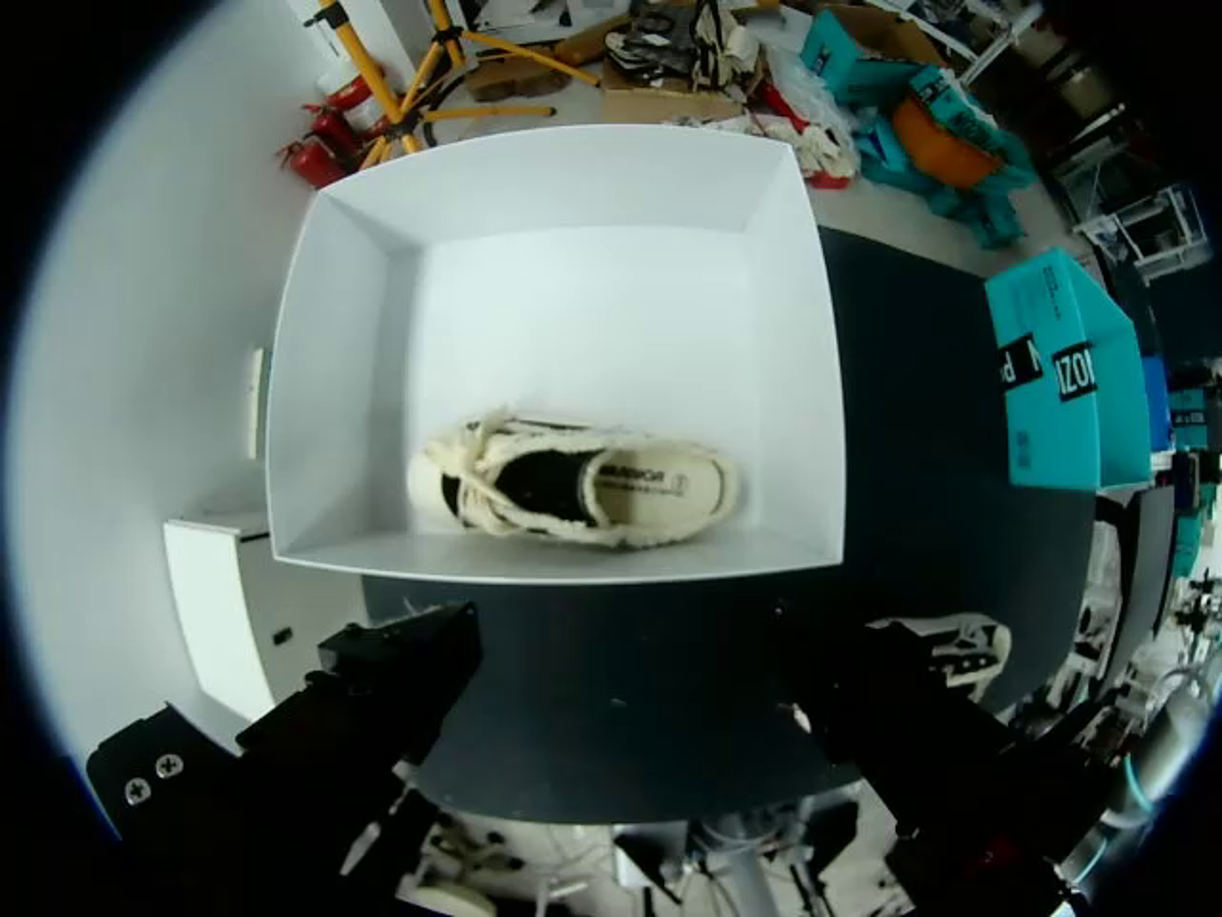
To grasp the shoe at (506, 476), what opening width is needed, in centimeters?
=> 7.4
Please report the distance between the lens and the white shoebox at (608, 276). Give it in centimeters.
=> 34.1
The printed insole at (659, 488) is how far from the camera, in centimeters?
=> 31.7
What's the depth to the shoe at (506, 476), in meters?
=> 0.282
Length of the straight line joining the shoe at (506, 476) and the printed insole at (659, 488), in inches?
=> 4.6
